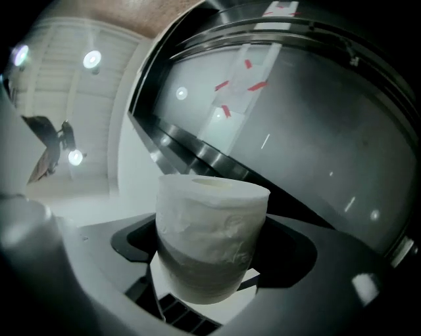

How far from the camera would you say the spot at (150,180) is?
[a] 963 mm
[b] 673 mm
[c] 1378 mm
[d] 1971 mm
b
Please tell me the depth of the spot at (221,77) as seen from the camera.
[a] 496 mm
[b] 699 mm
a
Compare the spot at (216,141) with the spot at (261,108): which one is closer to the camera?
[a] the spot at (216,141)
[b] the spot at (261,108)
b
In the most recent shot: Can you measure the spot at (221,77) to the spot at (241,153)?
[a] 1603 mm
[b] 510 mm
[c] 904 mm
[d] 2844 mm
b
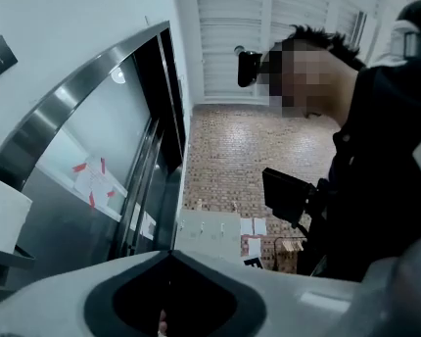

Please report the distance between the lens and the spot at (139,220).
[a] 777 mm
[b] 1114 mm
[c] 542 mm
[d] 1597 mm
b
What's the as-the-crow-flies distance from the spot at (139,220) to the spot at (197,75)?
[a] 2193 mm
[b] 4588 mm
b
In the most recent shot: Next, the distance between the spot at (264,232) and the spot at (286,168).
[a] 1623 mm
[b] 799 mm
a
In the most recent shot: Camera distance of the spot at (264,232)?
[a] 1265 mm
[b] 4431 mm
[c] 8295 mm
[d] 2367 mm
d
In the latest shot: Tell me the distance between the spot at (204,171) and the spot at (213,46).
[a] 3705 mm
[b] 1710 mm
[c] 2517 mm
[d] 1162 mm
a
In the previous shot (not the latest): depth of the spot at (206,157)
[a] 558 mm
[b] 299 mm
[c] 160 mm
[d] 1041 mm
a
